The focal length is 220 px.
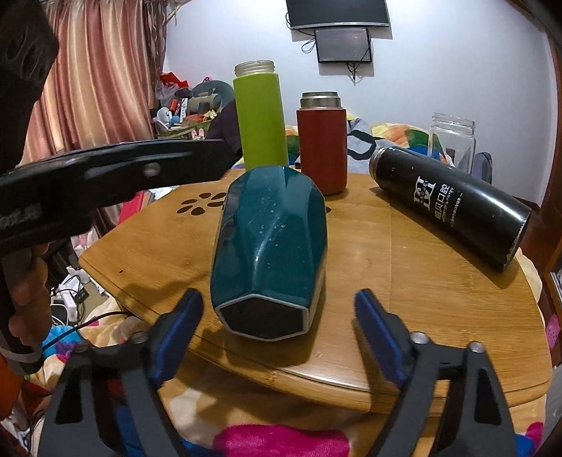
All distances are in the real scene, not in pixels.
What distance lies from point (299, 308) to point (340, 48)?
1.77 meters

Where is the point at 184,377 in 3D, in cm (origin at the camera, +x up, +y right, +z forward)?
(-13.9, -8.9, 16.1)

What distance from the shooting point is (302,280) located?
3.68 inches

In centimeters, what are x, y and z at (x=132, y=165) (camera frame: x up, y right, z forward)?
(2.2, -5.0, 6.2)

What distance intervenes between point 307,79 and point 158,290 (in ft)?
5.99

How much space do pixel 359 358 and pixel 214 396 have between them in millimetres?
127

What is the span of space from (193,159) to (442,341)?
167 millimetres

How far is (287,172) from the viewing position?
12.6 cm

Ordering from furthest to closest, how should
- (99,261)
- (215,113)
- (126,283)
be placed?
(215,113) > (99,261) > (126,283)

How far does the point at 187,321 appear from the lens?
8.6 centimetres

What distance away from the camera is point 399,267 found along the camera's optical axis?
0.511 ft

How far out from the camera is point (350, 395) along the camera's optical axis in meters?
0.08

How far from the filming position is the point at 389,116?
1423 millimetres

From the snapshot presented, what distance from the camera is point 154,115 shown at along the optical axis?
166.9 centimetres

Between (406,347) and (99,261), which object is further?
(99,261)

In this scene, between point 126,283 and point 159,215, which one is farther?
point 159,215

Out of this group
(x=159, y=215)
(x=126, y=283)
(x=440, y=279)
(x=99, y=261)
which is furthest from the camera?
(x=159, y=215)

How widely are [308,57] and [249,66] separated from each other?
5.304ft

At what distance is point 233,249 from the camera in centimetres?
9.6

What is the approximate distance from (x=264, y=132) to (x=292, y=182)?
0.594ft

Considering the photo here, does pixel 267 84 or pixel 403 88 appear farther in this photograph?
pixel 403 88

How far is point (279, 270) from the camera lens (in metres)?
0.09

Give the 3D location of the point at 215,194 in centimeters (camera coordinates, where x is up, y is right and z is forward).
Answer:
(5.1, -9.8, 32.4)
